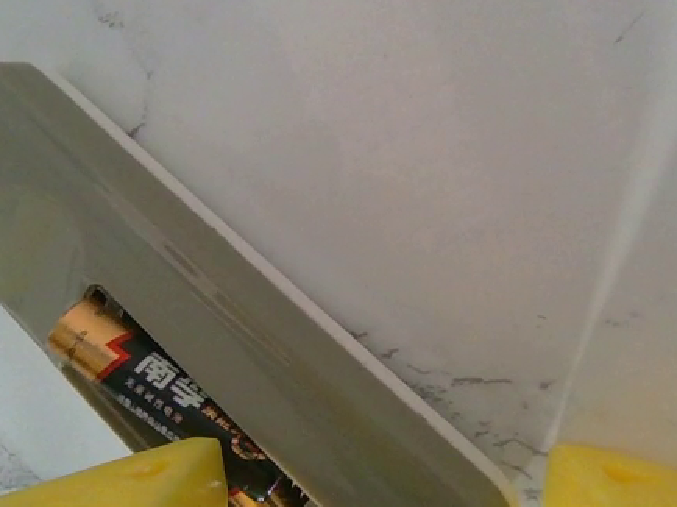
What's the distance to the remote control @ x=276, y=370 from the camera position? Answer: 9.5 centimetres
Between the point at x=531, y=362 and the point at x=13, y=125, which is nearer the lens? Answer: the point at x=531, y=362
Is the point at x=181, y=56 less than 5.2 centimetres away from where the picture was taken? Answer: no
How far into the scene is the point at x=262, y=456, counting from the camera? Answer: 9.9 centimetres
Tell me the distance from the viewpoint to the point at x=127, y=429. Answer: 10.8 centimetres
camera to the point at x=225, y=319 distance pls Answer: 9.8 centimetres
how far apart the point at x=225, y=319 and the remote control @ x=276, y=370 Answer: 1.2 centimetres
